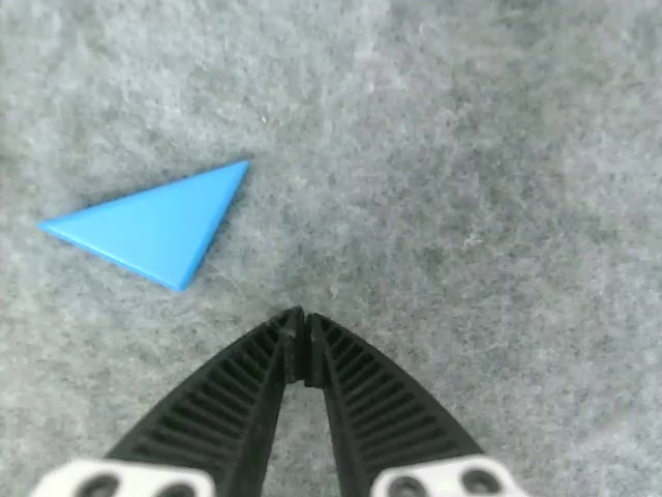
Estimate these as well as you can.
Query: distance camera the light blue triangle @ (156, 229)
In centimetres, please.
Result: 10.6 centimetres
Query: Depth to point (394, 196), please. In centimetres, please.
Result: 12.0 centimetres
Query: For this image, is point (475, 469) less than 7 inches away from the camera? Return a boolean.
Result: True
